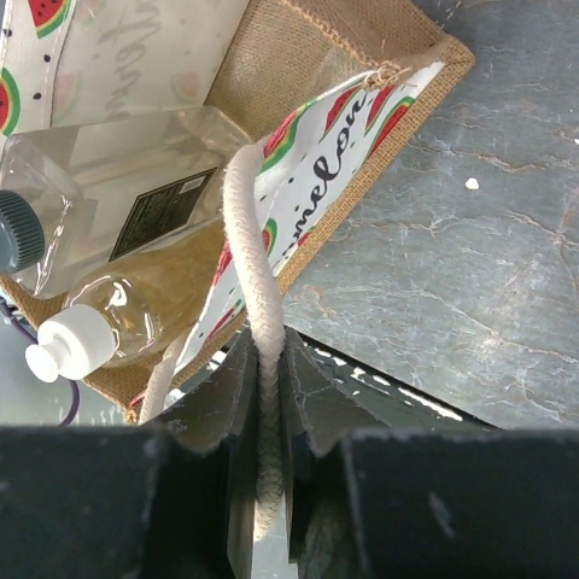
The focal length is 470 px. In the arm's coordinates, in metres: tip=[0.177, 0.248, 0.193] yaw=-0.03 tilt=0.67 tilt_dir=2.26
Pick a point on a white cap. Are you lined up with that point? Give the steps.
White cap: at (77, 343)
Where the gripper would land if lowered vertically: (402, 217)
Gap right in the picture ≈ -0.095 m
Gap up in the picture ≈ -0.027 m
Picture right, in the arm's axes = (cos(yaw), sin(yaw)) = (cos(-0.03), sin(-0.03)) = (1.000, -0.030)
Picture up, in the arm's axes = (-sin(yaw), cos(yaw)) = (0.030, 1.000)
Move = gap right × picture right + gap up × picture up = -0.095 × (1.000, -0.030) + (-0.027) × (0.030, 1.000) = (-0.096, -0.024) m
New position = tip + move = (0.177, 0.248) + (-0.096, -0.024) = (0.081, 0.224) m
Distance to move = √((-0.096)² + (-0.024)²) = 0.099 m
Lined up (within 0.02 m)? 0.099 ≥ 0.02, so no
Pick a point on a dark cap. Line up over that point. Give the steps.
Dark cap: at (5, 235)
Where the gripper would land if lowered vertically: (402, 217)
Gap right in the picture ≈ -0.123 m
Gap up in the picture ≈ 0.018 m, after correcting for the viewing angle (in raw pixels, the point is below the landing spot)
Picture right, in the arm's axes = (cos(yaw), sin(yaw)) = (cos(-0.03), sin(-0.03)) = (1.000, -0.030)
Picture up, in the arm's axes = (-sin(yaw), cos(yaw)) = (0.030, 1.000)
Move = gap right × picture right + gap up × picture up = -0.123 × (1.000, -0.030) + 0.018 × (0.030, 1.000) = (-0.122, 0.022) m
New position = tip + move = (0.177, 0.248) + (-0.122, 0.022) = (0.055, 0.270) m
Distance to move = √((-0.122)² + 0.022²) = 0.124 m
Lined up before the move (within 0.02 m)? 0.124 ≥ 0.02, so no
